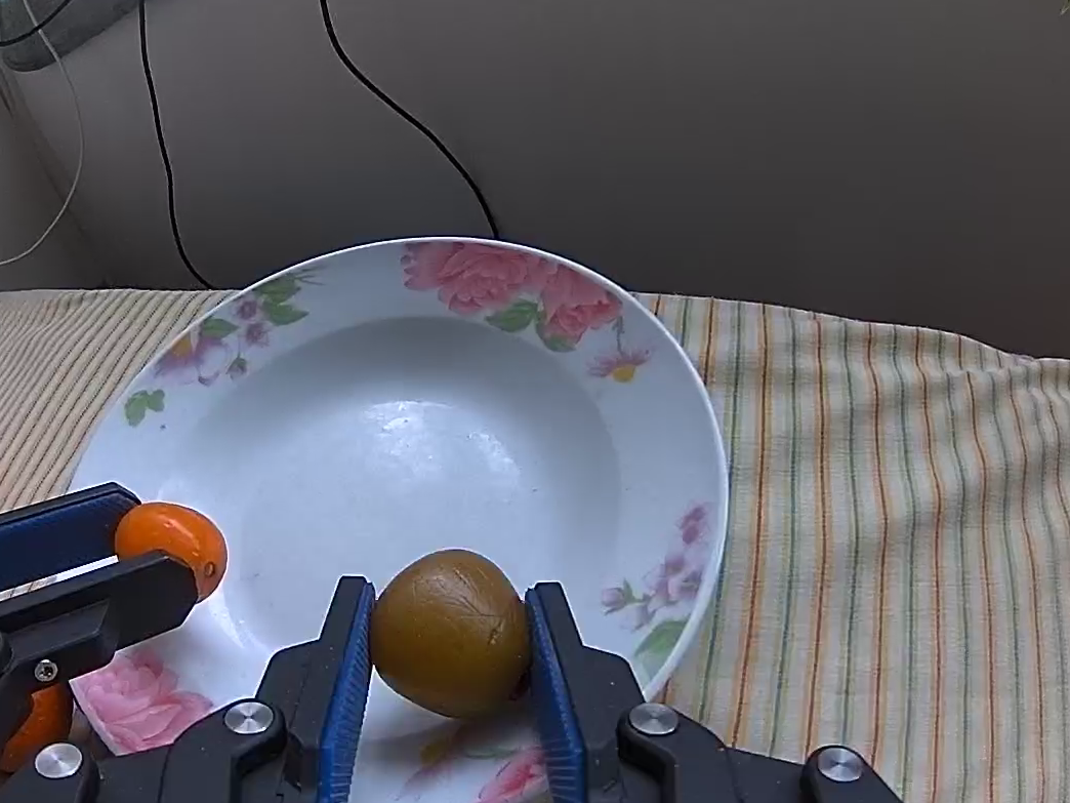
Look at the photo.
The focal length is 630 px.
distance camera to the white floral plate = 8 inches.
